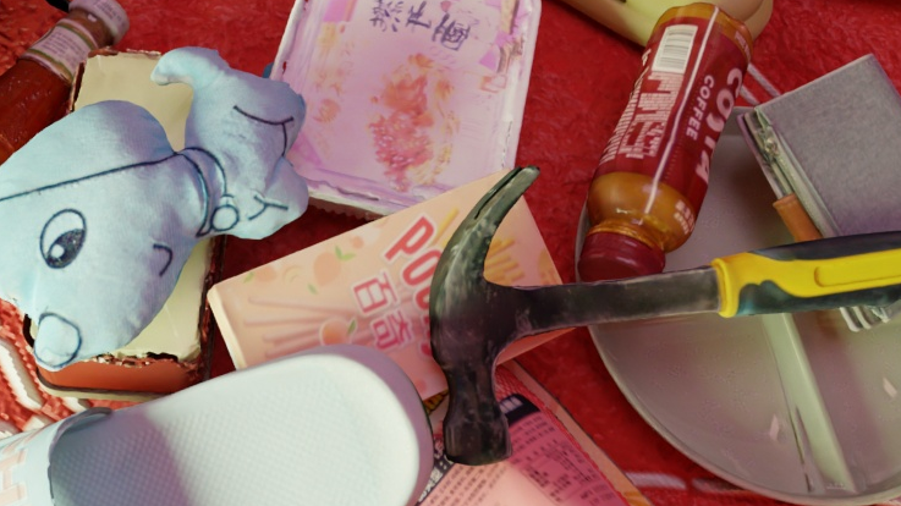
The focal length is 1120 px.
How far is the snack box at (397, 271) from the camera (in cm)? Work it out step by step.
Edges: (236, 367), (545, 245)
Physical size ≈ 15.4 cm
Size in pixels = √((545 - 236)² + (367 - 245)²) = 332 px
Distance from the camera = focal length × physical size / size in pixels = 1120 × 15.4 / 332 = 52.0 cm
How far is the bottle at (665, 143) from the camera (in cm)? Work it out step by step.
Edges: (709, 4), (608, 280)
Physical size ≈ 15.7 cm
Size in pixels = √((709 - 608)² + (280 - 4)²) = 294 px
Distance from the camera = focal length × physical size / size in pixels = 1120 × 15.7 / 294 = 59.8 cm
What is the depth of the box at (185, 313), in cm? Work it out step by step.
Edges: (156, 53), (114, 399)
Physical size ≈ 17.4 cm
Size in pixels = √((156 - 114)² + (399 - 53)²) = 349 px
Distance from the camera = focal length × physical size / size in pixels = 1120 × 17.4 / 349 = 55.8 cm
